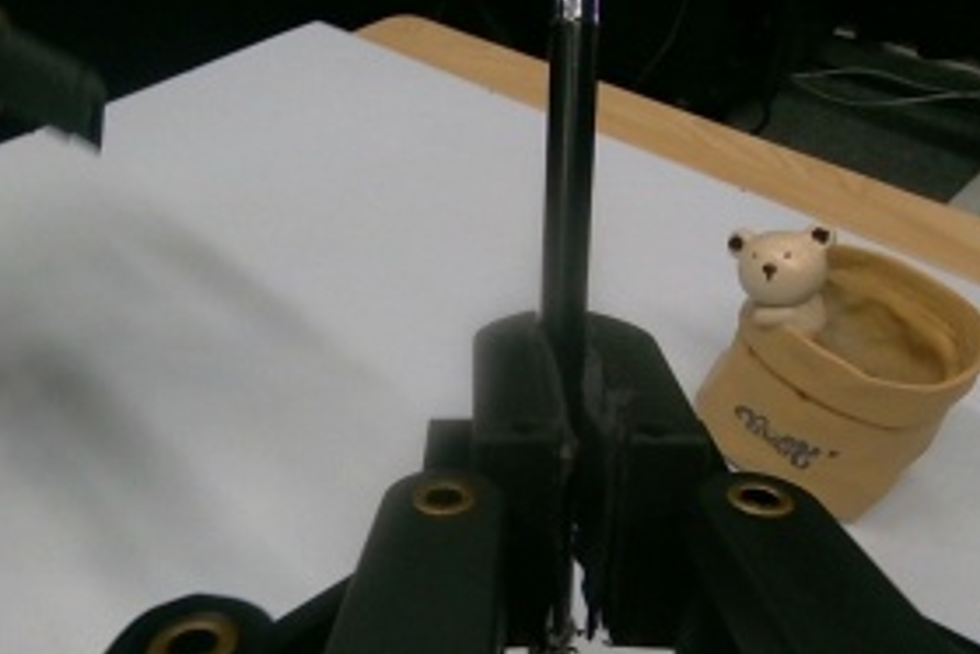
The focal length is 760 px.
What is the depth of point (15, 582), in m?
0.277
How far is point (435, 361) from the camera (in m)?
0.353
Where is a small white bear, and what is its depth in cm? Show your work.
Pixel: (778, 257)
Opposite edges: (782, 232), (782, 323)
Size in the image = 323 − 232 = 91 px
Actual size ≈ 3.0 cm
Distance = focal length × actual size / size in the image = 760 × 3.0 / 91 = 25.1 cm
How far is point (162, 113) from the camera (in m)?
0.530
